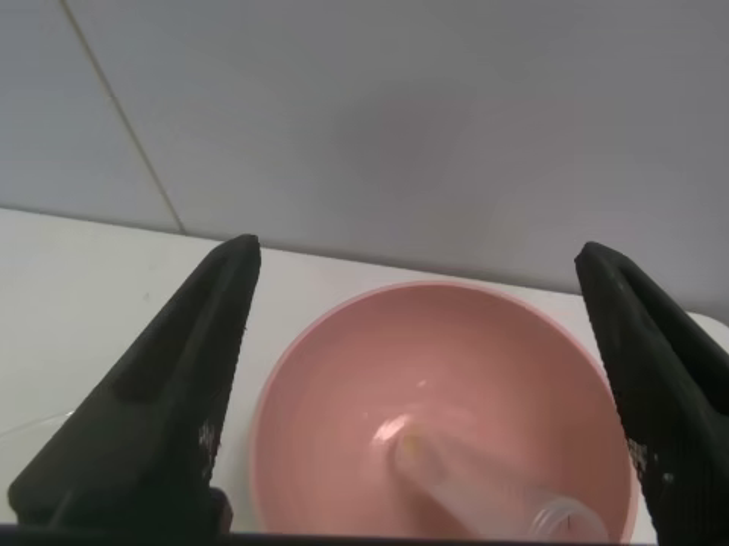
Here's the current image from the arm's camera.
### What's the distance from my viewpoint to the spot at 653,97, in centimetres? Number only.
21.2

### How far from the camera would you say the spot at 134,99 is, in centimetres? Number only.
28.6

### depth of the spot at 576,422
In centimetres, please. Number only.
21.7

